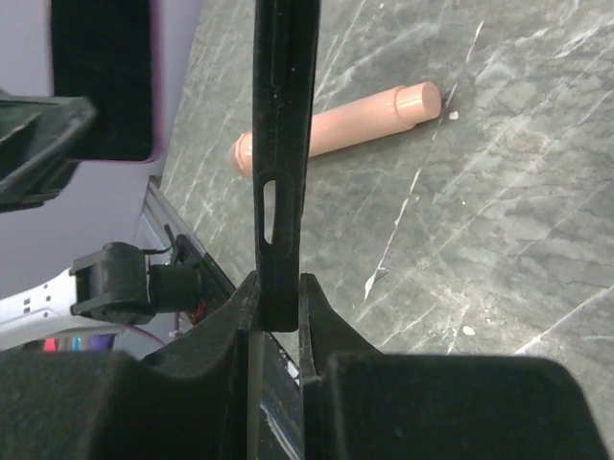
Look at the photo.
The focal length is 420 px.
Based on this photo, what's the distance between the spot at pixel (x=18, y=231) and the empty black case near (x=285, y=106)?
approx. 75.0 cm
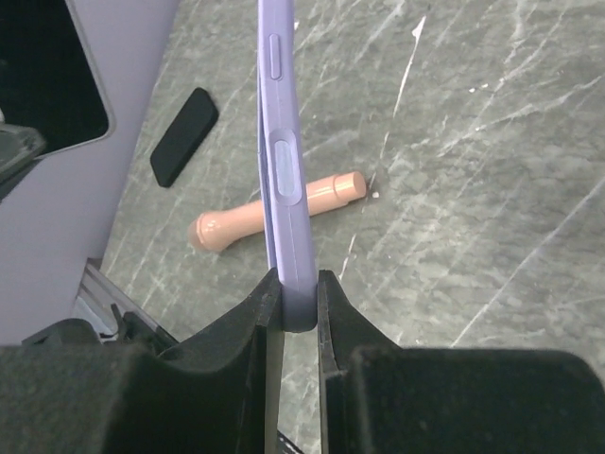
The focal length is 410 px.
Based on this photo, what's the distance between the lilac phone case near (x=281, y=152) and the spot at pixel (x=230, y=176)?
approx. 41.3 cm
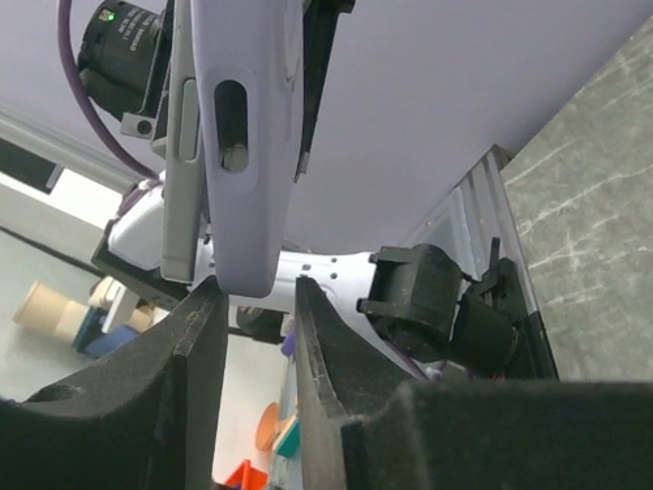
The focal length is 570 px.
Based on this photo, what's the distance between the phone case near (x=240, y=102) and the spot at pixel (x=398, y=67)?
approx. 62.1 cm
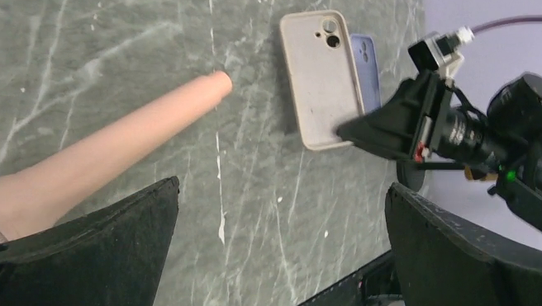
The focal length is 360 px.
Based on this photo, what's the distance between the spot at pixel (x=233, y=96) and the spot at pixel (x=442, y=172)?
approx. 63.2 cm
